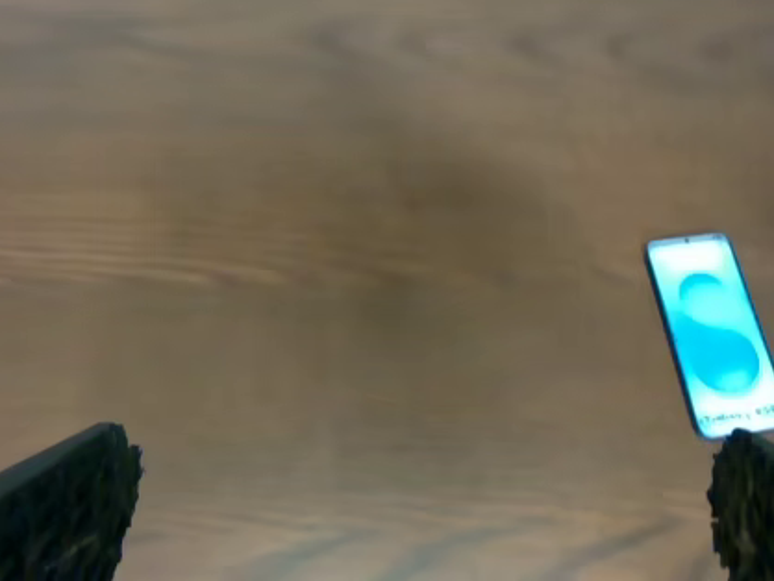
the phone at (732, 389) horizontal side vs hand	Right
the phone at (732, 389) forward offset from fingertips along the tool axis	30 centimetres
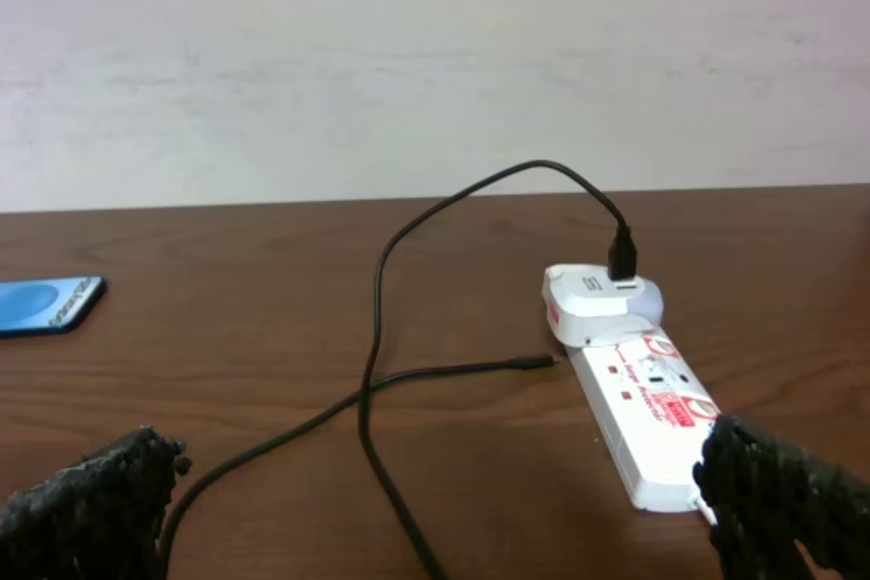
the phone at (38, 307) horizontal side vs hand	Left
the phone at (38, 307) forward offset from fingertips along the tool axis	30 centimetres
